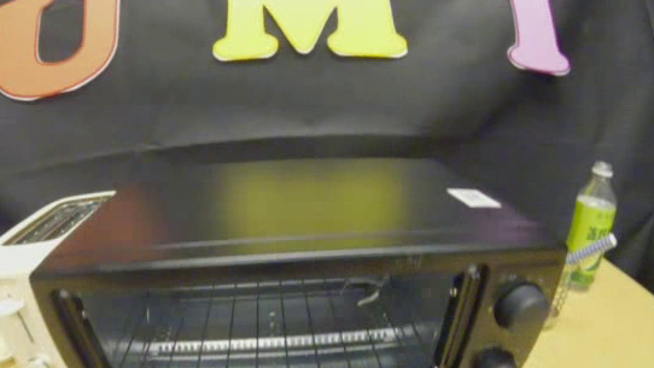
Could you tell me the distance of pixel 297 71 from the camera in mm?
684

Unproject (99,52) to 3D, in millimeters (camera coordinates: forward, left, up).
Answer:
(603, 406, 317)

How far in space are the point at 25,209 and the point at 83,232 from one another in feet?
1.77

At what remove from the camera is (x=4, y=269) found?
0.25 metres

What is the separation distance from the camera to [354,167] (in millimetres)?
410

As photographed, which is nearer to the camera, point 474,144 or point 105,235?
point 105,235

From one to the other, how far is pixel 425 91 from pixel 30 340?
0.75 metres

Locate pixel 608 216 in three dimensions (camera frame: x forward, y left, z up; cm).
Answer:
(45.0, -40.5, -2.1)

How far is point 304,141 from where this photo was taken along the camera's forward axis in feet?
2.32

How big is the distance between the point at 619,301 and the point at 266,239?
57.0 cm

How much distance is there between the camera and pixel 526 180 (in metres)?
0.77

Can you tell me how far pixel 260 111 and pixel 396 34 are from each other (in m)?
0.31

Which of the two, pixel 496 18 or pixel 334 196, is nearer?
pixel 334 196

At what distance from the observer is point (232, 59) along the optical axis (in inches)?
26.07

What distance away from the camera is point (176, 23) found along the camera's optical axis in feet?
2.07

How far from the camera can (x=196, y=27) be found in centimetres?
64.0

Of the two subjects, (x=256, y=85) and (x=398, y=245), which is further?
(x=256, y=85)
